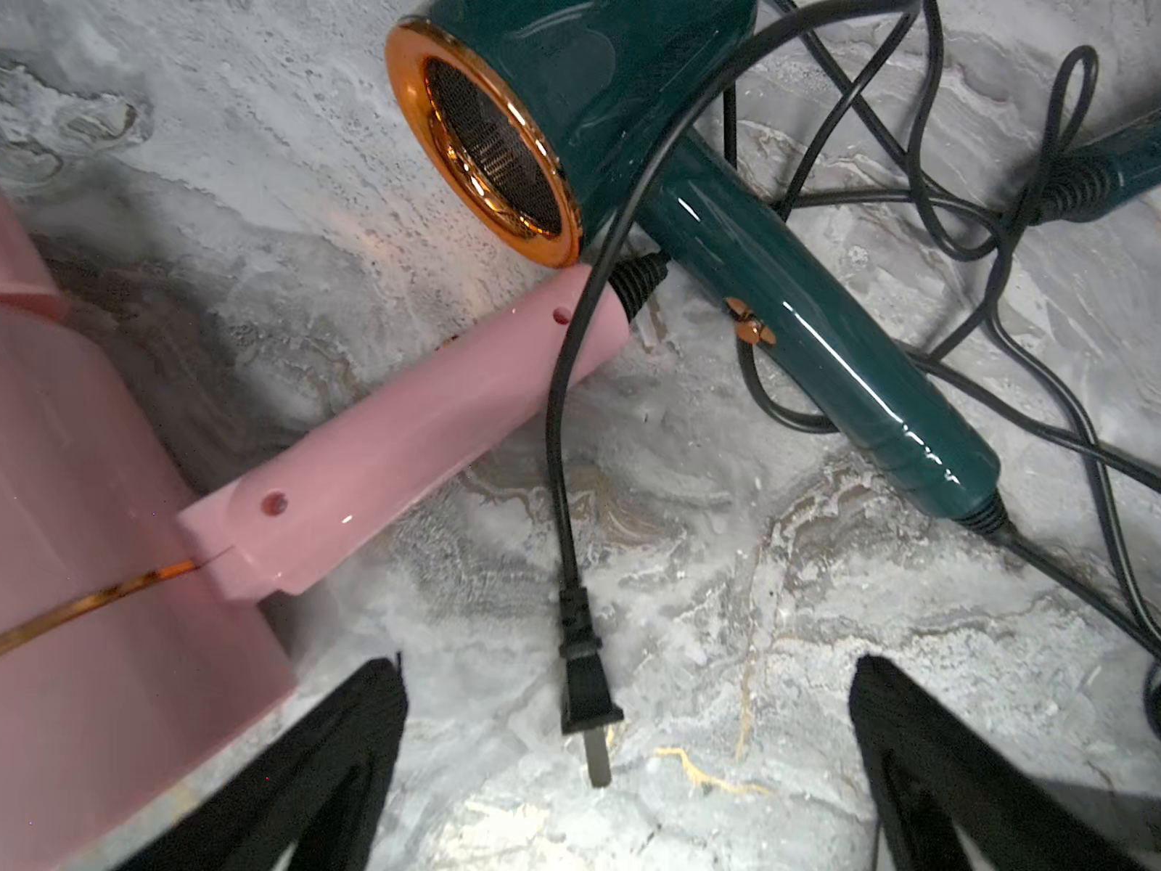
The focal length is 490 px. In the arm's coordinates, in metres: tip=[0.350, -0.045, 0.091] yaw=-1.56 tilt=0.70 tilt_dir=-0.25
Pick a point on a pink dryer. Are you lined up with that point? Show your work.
Pink dryer: at (395, 431)
Spot straight below the gripper: (587, 618)
Error right in the picture ≈ -0.057 m
Error up in the picture ≈ 0.054 m
Picture right, in the arm's axes = (cos(yaw), sin(yaw)) = (cos(-1.56), sin(-1.56)) = (0.011, -1.000)
Picture up, in the arm's axes = (-sin(yaw), cos(yaw)) = (1.000, 0.011)
Move = error right * picture right + error up * picture up = -0.057 * (0.011, -1.000) + 0.054 * (1.000, 0.011) = (0.053, 0.058) m
New position = tip + move = (0.350, -0.045) + (0.053, 0.058) = (0.403, 0.013) m
Length of the move = sqrt(0.053^2 + 0.058^2) = 0.079 m
Lined up (within 0.02 m)? 0.079 >= 0.02, so no
